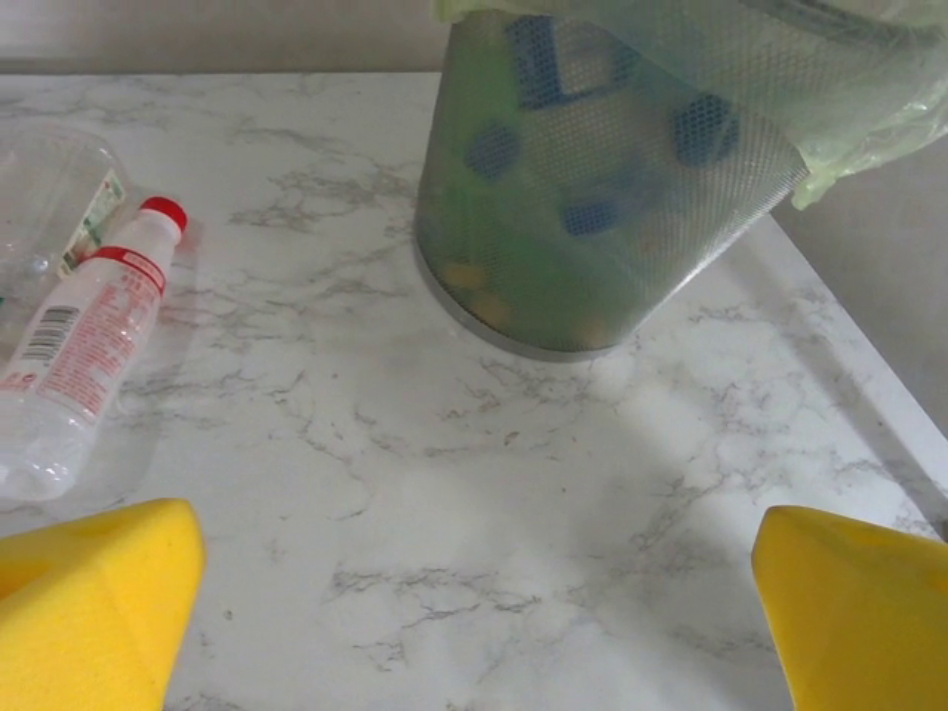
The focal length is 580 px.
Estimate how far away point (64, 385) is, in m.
0.283
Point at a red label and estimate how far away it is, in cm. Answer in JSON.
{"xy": [139, 262], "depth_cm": 34.3}
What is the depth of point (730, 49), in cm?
22.1
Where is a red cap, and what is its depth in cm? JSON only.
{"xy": [169, 208], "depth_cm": 38.6}
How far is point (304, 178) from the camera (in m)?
0.471
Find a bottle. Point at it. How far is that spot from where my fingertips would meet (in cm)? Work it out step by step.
Where the fingertips would meet: at (477, 533), depth ≈ 9.5 cm
Bottle: at (61, 381), depth ≈ 28.4 cm
Ahead = object depth - fingertip depth = 28.4 - 9.5 = 18.9 cm
Right of the fingertips ≈ -20.4 cm
Down from the fingertips ≈ -1.6 cm
Straight-line distance = √(ahead² + right² + down²) = √(18.9² + (-20.4)² + (-1.6)²) = 27.9 cm
